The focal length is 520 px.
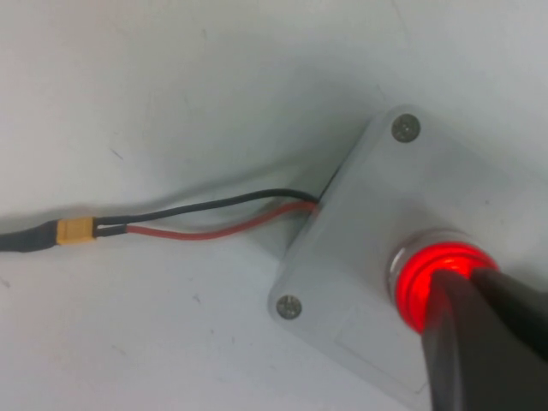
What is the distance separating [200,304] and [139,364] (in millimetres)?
40

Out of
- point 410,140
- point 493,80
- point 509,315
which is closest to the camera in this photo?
point 509,315

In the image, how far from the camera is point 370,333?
0.144m

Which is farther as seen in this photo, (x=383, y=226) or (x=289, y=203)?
(x=289, y=203)

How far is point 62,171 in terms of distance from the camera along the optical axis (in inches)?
8.71

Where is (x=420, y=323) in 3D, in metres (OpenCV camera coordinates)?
(0.037, 0.027, 0.126)

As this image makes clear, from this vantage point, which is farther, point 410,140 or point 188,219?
point 188,219

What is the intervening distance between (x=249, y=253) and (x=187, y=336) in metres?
0.046

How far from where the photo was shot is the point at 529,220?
0.443 feet

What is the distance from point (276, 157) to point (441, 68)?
7.1 centimetres

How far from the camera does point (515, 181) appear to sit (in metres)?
0.135

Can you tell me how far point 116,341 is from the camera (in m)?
0.228

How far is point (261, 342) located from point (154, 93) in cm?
11.3

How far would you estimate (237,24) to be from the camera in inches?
8.10

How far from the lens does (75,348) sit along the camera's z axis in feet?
0.758

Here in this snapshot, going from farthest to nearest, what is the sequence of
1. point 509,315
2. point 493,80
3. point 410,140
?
1. point 493,80
2. point 410,140
3. point 509,315

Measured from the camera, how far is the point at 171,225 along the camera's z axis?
0.717 feet

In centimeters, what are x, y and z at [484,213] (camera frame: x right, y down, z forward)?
(5.6, 0.1, 13.6)

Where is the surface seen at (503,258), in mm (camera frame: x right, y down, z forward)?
(62, 12, 136)

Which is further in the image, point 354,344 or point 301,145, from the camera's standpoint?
point 301,145

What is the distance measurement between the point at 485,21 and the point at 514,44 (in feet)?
0.044

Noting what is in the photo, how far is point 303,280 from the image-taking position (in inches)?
5.70

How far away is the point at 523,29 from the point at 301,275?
13.1 cm
